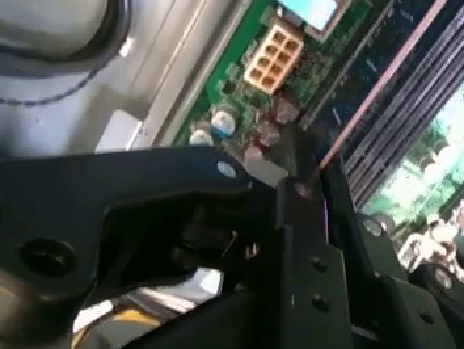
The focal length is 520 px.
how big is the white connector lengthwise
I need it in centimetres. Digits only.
2

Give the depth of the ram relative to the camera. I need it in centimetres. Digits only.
13

